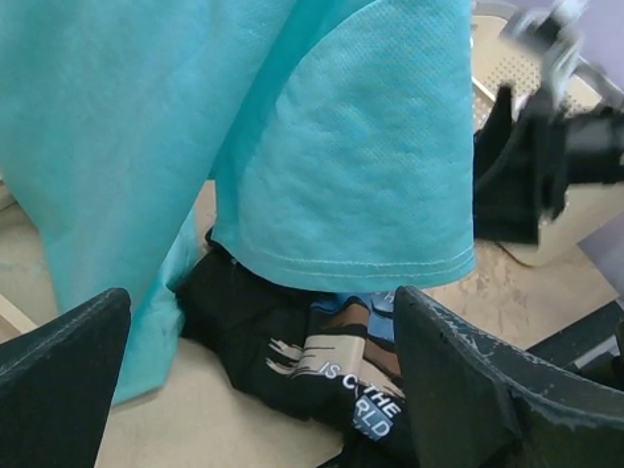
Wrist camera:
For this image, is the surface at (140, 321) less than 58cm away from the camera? Yes.
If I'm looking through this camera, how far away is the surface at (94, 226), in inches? It's about 13in away.
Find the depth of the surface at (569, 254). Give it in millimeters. The camera is 830mm from the surface at (569, 254).
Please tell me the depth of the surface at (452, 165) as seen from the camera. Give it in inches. 8in, roughly.
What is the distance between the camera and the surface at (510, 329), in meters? That's 0.66m.
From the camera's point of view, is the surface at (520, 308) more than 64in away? No.
